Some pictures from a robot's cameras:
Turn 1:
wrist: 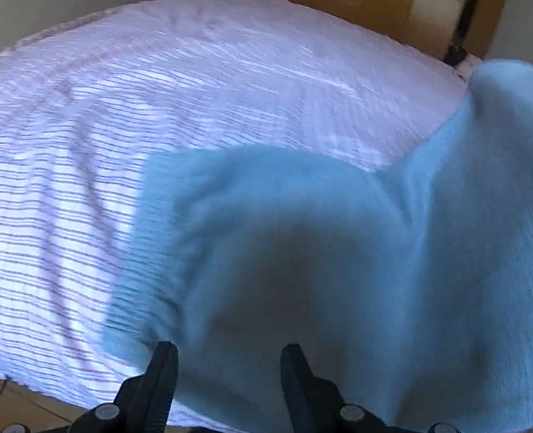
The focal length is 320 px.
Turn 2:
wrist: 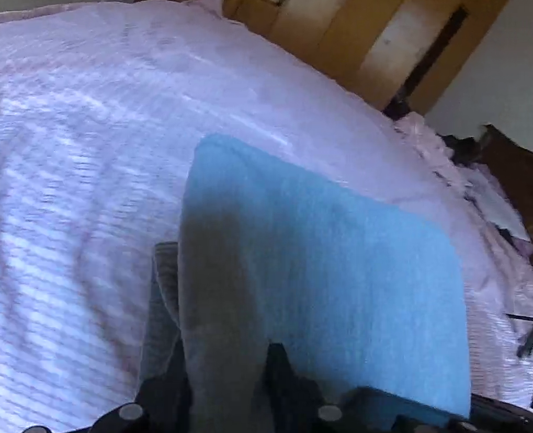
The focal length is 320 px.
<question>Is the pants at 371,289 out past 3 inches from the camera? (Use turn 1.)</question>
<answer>yes</answer>
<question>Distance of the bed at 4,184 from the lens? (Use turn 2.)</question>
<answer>6.6 inches</answer>
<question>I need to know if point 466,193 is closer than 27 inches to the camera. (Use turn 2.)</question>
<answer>no</answer>
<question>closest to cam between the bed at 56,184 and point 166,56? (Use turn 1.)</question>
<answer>the bed at 56,184</answer>
